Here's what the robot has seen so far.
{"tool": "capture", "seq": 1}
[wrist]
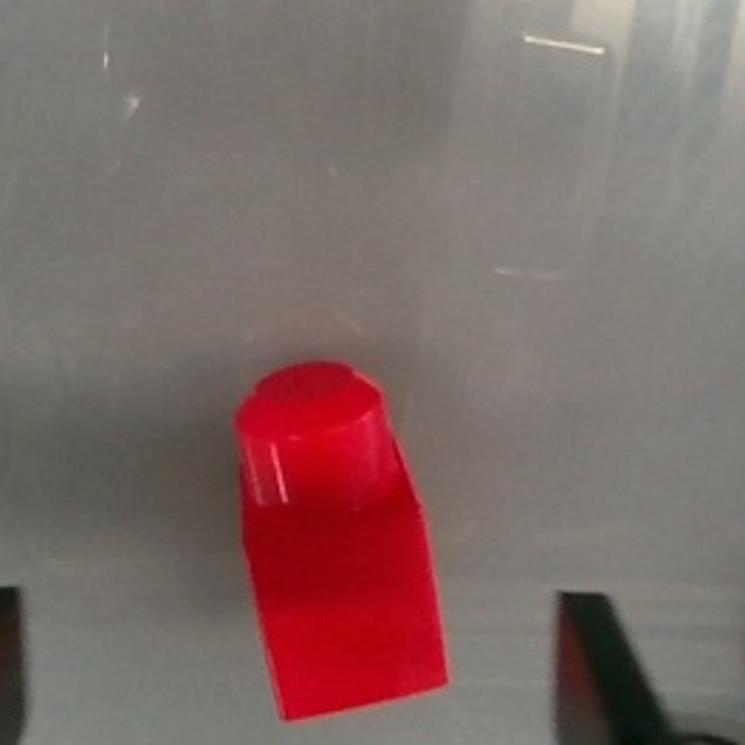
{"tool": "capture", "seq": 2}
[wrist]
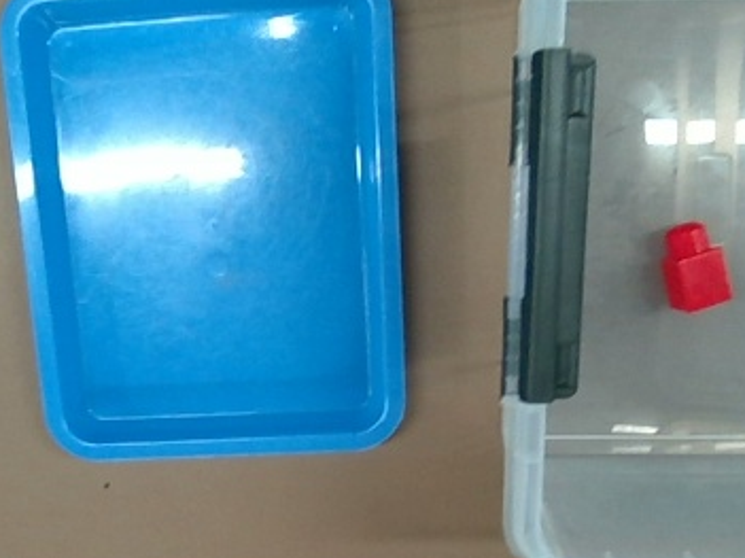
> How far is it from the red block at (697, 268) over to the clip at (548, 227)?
Somewhere around 19.1 centimetres.
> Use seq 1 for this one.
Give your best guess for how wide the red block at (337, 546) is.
Looks like 3.2 centimetres.
